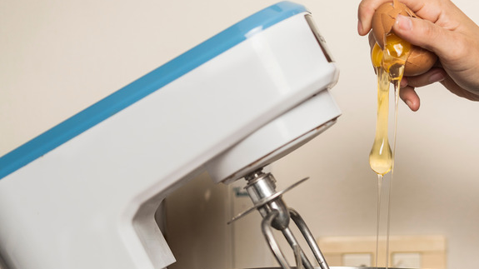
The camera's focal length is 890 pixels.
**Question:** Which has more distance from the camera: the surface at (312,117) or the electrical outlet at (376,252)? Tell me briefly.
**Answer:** The electrical outlet at (376,252).

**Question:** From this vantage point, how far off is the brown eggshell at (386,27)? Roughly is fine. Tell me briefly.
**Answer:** 748 millimeters.

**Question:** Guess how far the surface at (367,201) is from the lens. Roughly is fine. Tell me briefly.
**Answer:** Roughly 1028 millimeters from the viewpoint.

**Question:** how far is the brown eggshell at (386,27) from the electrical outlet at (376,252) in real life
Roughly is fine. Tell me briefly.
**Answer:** Close to 347 millimeters.

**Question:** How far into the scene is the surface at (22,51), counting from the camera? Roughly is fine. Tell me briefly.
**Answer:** The depth is 1006 millimeters.

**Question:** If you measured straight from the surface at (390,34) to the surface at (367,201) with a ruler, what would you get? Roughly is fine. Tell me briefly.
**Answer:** approx 313 millimeters

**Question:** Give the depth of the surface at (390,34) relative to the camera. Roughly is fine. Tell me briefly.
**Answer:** That's 758 millimeters.

